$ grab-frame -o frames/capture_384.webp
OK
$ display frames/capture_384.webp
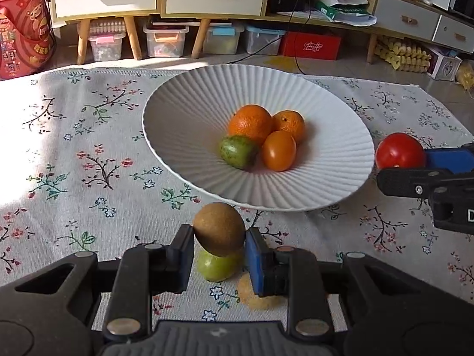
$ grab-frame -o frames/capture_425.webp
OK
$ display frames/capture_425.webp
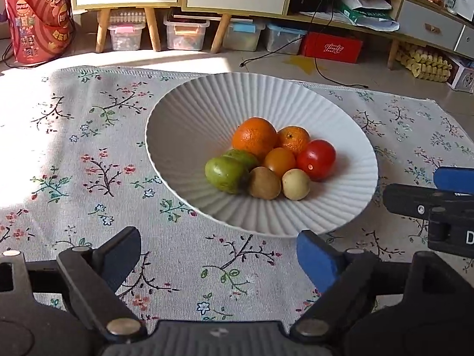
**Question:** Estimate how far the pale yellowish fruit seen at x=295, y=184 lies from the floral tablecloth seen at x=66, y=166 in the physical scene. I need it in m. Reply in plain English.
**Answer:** roughly 0.20 metres

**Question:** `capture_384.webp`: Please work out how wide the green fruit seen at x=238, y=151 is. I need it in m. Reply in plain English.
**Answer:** About 0.03 metres, judging by the image.

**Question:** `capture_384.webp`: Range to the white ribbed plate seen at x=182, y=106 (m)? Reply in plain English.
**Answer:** Around 0.30 metres.

